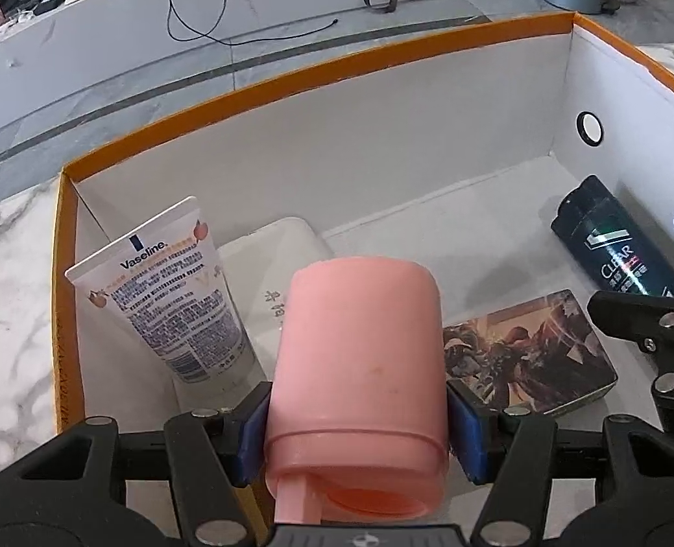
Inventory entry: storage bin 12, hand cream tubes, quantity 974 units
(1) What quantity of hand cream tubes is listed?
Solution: The listed quantity is 974 units.
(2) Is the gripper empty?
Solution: No, it is holding something pink.
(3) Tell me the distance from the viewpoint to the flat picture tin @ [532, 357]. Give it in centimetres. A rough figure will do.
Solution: Looks like 21 cm.
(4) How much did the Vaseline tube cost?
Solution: I can't tell the tube's price from the photo.
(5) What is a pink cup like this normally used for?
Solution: It is normally used for holding drinks.
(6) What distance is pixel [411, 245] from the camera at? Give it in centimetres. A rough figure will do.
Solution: About 28 cm.
